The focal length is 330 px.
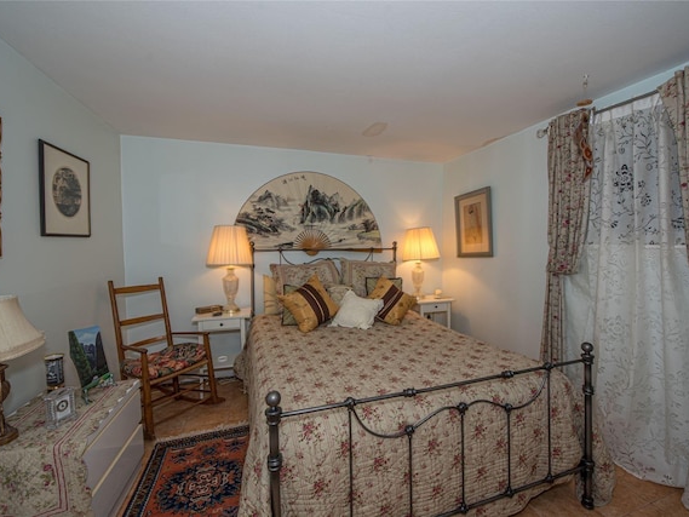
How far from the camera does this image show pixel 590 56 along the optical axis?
1842 mm

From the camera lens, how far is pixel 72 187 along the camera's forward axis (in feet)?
7.84

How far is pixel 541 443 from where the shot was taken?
163 cm

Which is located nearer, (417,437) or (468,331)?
(417,437)

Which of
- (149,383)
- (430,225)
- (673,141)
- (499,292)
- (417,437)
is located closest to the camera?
(417,437)

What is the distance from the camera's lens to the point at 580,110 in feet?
7.63

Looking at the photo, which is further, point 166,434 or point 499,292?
point 499,292

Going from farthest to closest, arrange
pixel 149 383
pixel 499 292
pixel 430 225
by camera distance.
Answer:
pixel 430 225 → pixel 499 292 → pixel 149 383

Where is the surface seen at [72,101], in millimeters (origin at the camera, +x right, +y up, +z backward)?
(-1926, 1115, -2399)

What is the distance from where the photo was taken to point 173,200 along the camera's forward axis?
3360 mm

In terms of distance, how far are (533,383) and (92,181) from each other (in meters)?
3.42

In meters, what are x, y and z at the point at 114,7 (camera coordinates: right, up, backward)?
(-1.02, 1.12, -1.50)

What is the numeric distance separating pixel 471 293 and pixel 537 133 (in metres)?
1.73

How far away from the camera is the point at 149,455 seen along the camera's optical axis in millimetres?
2266

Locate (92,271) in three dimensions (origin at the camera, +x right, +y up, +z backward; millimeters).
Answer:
(-1974, -104, -2655)

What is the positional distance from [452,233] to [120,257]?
3.56 meters

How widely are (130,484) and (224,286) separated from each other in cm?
169

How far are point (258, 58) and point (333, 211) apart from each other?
2001mm

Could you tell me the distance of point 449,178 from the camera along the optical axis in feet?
13.3

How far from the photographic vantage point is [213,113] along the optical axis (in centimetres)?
266

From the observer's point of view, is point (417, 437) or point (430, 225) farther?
point (430, 225)

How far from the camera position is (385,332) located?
103 inches

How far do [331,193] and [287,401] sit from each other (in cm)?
267
